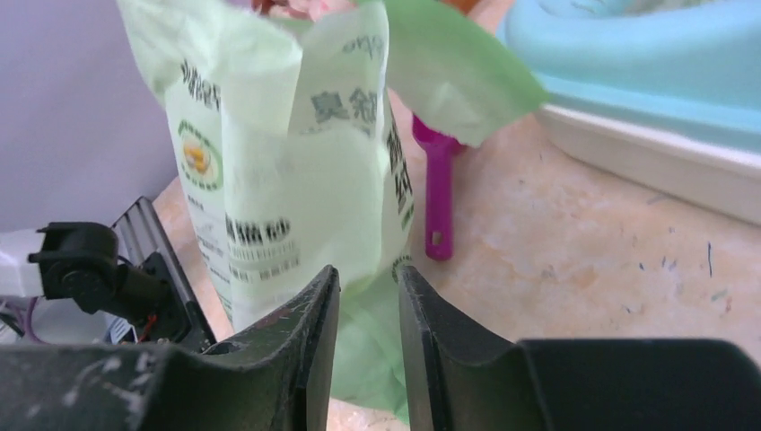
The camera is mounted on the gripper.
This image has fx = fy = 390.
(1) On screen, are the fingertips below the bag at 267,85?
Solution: yes
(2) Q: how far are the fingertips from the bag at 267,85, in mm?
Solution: 88 mm
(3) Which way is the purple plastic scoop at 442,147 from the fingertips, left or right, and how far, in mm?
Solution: 64 mm right
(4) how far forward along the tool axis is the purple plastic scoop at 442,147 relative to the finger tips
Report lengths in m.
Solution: 0.212 m
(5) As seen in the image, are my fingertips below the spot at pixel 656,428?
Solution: no
